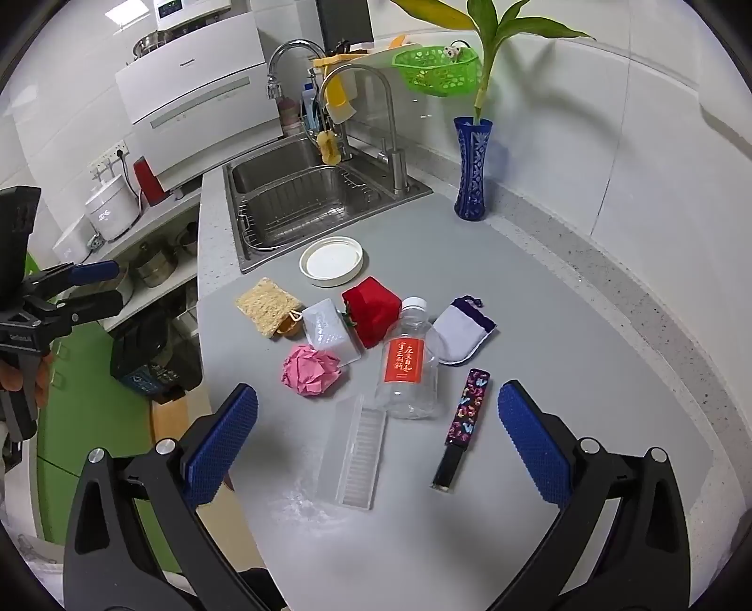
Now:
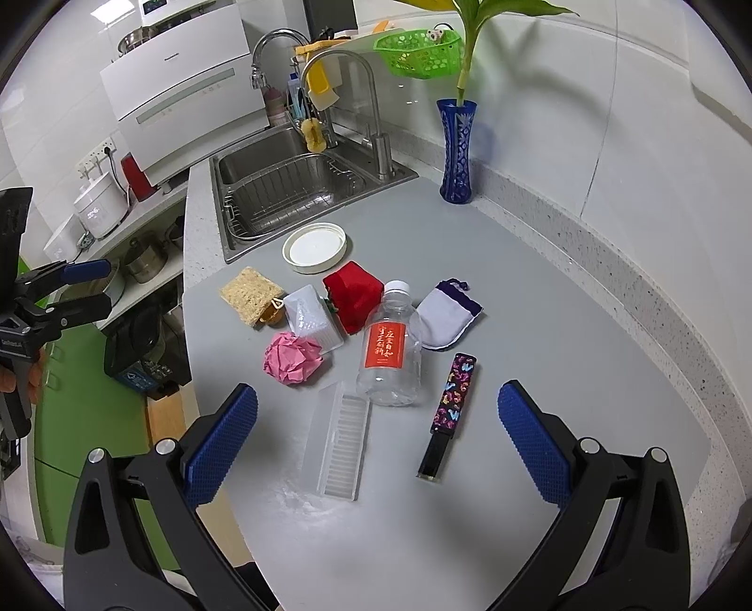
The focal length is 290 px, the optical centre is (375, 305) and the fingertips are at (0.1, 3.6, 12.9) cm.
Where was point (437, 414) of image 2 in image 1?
[452, 427]
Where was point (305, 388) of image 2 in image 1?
[322, 400]
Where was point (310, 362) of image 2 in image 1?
[328, 375]
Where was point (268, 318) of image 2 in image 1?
[285, 330]
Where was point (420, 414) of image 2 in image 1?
[435, 427]
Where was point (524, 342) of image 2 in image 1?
[535, 357]
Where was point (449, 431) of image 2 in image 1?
[463, 443]
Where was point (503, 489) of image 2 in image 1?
[510, 499]
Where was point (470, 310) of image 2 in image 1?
[484, 326]
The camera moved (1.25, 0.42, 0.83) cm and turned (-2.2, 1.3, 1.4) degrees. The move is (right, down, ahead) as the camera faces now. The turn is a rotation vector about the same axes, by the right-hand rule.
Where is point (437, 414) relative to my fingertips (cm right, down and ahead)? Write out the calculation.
Match in image 1: (452, 427)
Lens distortion: too large to triangulate
Estimated depth ≈ 24.4 cm
Right of the camera ≈ 5.6 cm
Down from the camera ≈ 9.8 cm
Offset = (right, down, depth) - fingertips = (5.6, 9.8, 24.4) - (0.1, 3.6, 12.9) = (5.5, 6.2, 11.5) cm
Between the fingers? no
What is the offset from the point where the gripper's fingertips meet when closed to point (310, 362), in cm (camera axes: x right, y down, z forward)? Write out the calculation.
Match in image 1: (328, 375)
Lens distortion: too large to triangulate
Estimated depth ≈ 28.8 cm
Right of the camera ≈ -6.7 cm
Down from the camera ≈ 5.9 cm
Offset = (right, down, depth) - fingertips = (-6.7, 5.9, 28.8) - (0.1, 3.6, 12.9) = (-6.8, 2.3, 15.9) cm
Between the fingers? no
